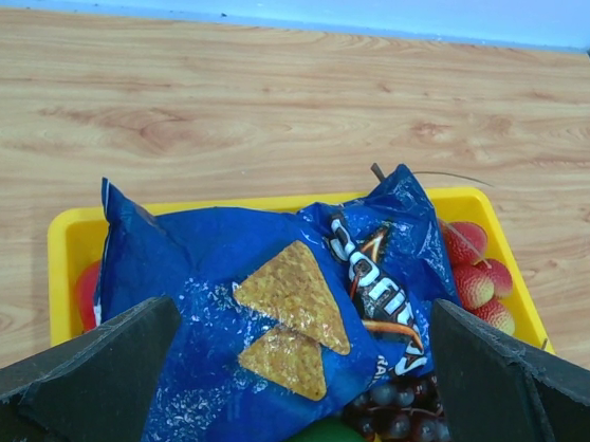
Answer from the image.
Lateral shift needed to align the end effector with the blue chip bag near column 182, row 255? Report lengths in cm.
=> left: 6.6
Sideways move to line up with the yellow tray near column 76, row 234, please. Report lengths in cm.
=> left: 15.5
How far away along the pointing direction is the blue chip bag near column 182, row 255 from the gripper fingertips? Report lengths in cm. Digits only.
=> 8.2
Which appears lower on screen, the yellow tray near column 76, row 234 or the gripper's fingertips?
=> the gripper's fingertips
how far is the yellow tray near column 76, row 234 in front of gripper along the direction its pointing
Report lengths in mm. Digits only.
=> 129
